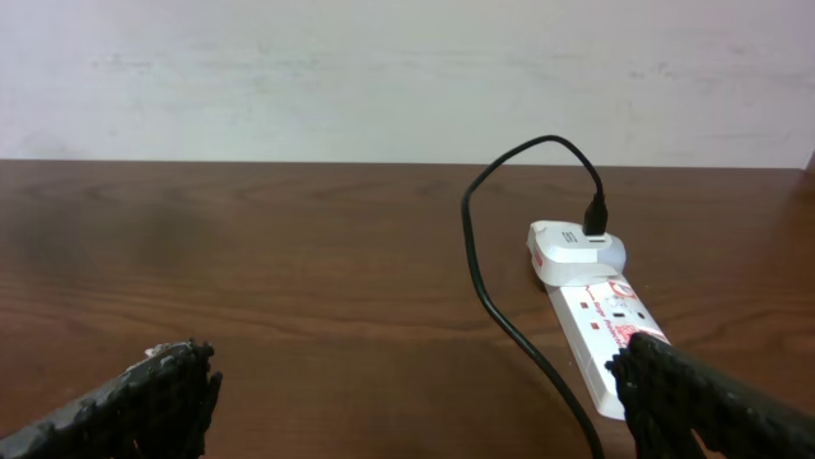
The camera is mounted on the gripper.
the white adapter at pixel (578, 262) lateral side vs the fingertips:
right
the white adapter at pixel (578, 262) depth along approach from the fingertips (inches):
9
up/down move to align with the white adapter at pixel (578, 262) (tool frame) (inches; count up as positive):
-4
